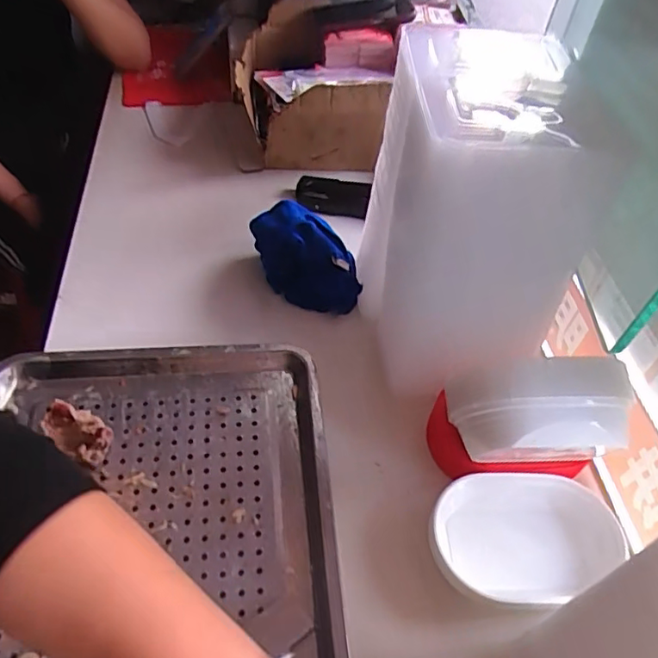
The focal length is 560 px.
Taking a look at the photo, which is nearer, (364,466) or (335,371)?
(364,466)

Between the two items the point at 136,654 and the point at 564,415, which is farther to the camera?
the point at 564,415

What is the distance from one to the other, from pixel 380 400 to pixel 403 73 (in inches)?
14.02

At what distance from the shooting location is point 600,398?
0.50 meters

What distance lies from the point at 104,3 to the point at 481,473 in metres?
0.97

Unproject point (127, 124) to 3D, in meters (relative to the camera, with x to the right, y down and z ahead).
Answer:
(-0.371, -0.378, 1.041)

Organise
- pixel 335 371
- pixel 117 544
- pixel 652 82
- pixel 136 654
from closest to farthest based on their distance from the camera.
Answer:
pixel 136 654 → pixel 117 544 → pixel 652 82 → pixel 335 371

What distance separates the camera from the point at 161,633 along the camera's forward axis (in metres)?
0.28

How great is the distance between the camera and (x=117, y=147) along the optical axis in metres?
1.05

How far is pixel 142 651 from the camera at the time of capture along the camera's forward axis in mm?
270

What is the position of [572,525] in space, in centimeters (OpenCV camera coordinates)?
(23.5, 19.0, 54.5)

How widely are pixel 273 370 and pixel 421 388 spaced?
0.568 ft

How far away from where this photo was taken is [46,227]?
1.09m

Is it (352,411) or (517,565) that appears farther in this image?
(352,411)

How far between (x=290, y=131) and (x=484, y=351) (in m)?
0.48

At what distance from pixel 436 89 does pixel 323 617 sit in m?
0.49

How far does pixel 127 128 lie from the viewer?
1044 mm

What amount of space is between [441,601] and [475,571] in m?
0.04

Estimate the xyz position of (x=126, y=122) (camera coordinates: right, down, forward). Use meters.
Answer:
(-0.375, -0.382, 1.042)

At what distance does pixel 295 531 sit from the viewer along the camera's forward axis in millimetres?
515

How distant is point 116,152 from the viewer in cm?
105.5

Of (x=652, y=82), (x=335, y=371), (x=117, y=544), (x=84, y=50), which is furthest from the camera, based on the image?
(x=84, y=50)

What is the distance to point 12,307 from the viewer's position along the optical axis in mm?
1549
